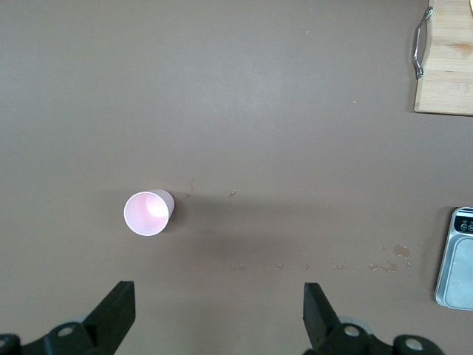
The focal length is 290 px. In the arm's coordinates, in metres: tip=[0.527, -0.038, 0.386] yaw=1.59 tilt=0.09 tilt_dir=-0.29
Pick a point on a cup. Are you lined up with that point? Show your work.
Cup: at (148, 210)
Going straight down, the gripper lands at: (239, 177)
Error right in the picture ≈ -0.176 m
Error up in the picture ≈ -0.062 m
Picture right, in the arm's axes = (cos(yaw), sin(yaw)) = (cos(1.59), sin(1.59)) = (-0.019, 1.000)
Picture up, in the arm's axes = (-sin(yaw), cos(yaw)) = (-1.000, -0.019)
Move = error right × picture right + error up × picture up = -0.176 × (-0.019, 1.000) + (-0.062) × (-1.000, -0.019) = (0.065, -0.175) m
Target = tip + move = (0.527, -0.038) + (0.065, -0.175) = (0.592, -0.213) m
Distance to move = √(0.065² + (-0.175)²) = 0.187 m
Lined up (within 0.02 m)? 0.187 ≥ 0.02, so no
